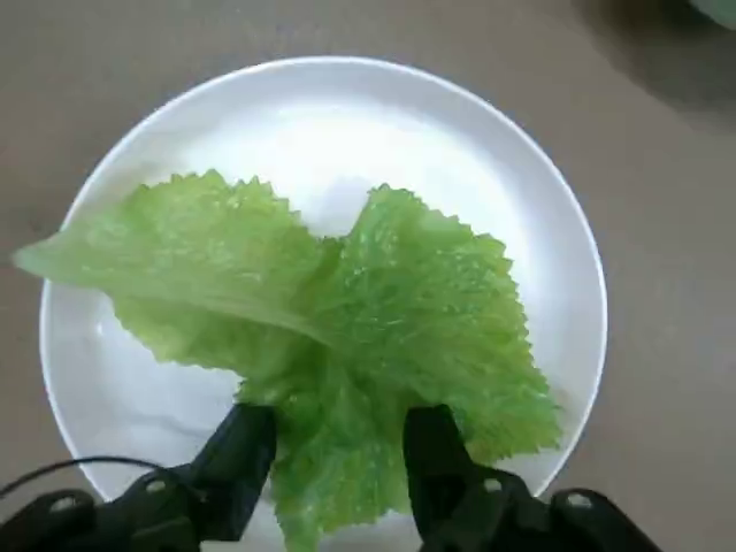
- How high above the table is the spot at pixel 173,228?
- approx. 20 mm
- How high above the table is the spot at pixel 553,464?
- approx. 19 mm
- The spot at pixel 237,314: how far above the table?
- approx. 19 mm
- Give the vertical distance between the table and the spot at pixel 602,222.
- approx. 0 mm
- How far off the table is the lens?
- approx. 158 mm
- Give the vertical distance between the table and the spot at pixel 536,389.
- approx. 27 mm
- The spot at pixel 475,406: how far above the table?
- approx. 29 mm
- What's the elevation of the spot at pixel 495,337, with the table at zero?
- approx. 20 mm
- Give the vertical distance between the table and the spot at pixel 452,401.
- approx. 29 mm
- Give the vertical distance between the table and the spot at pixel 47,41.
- approx. 0 mm
